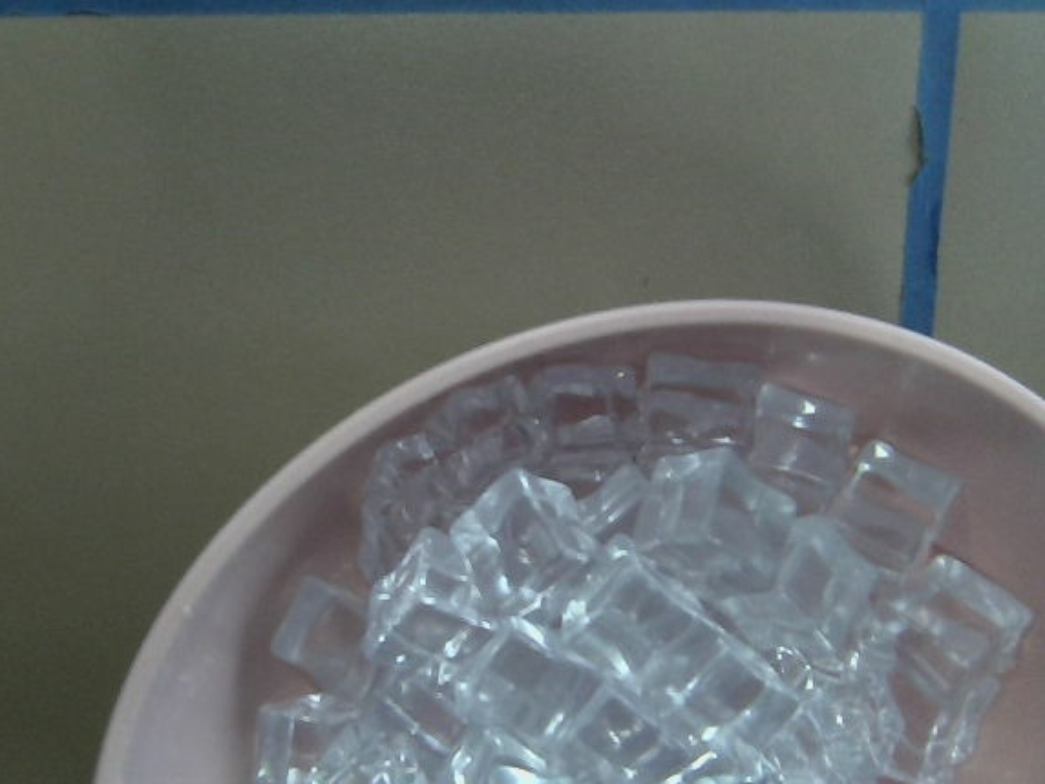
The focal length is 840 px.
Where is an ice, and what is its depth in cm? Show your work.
Pixel: (320, 631)
Edge pixels: (312, 676), (352, 595)
Apparent size = sqrt((352 - 312)^2 + (676 - 595)^2) = 90 px
Real size ≈ 2.1 cm
Depth = focal length * real size / apparent size = 840 * 2.1 / 90 = 19.6 cm
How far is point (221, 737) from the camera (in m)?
0.184
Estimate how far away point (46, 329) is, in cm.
21.3
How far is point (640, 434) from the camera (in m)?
0.181
